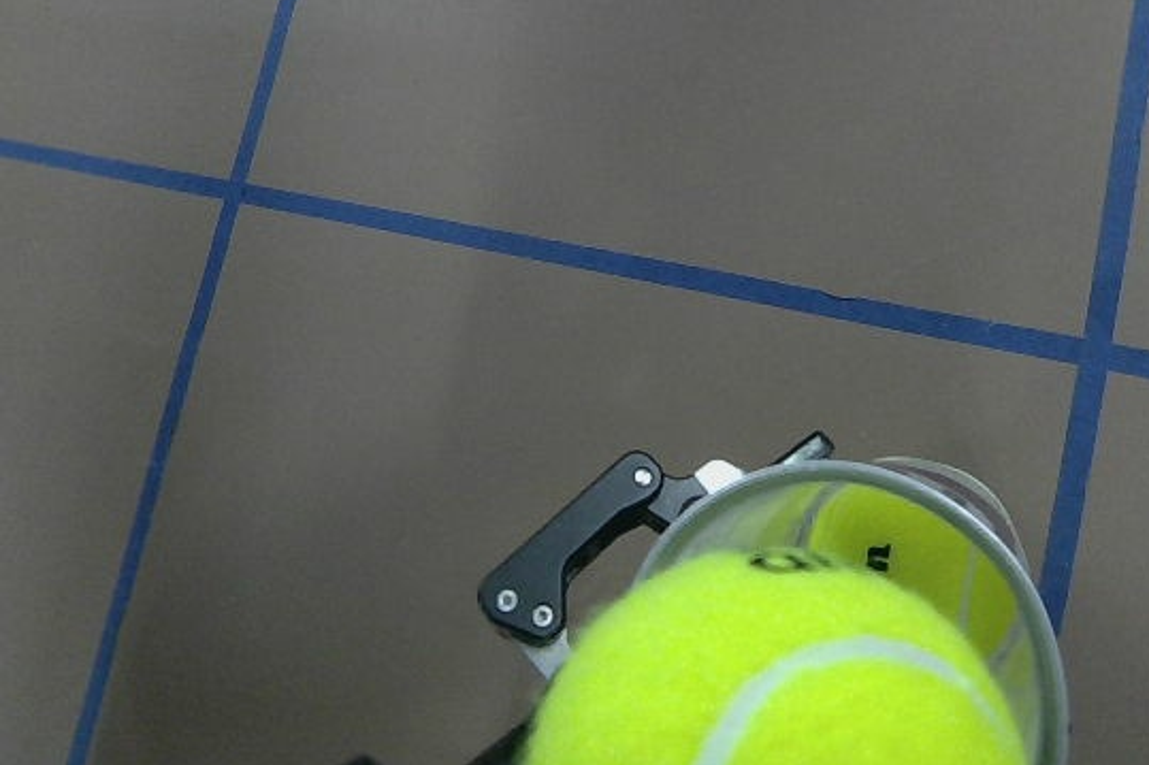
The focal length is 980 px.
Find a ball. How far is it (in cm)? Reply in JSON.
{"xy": [774, 665], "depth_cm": 12.2}
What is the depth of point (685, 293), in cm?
41.0
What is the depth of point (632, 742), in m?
0.121
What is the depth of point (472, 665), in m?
0.410
